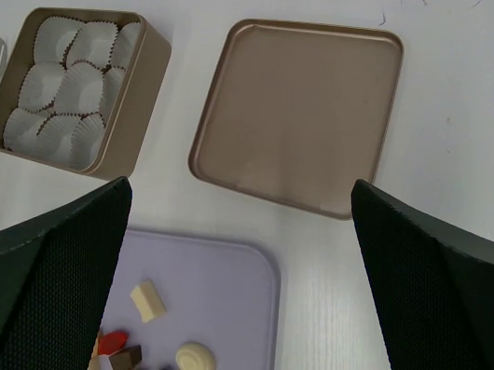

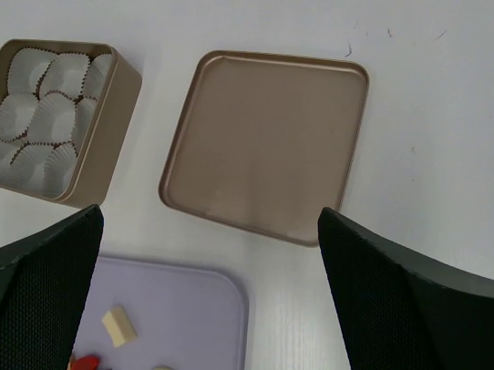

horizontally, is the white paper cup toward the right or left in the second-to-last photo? Left.
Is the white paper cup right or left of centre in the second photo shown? Left.
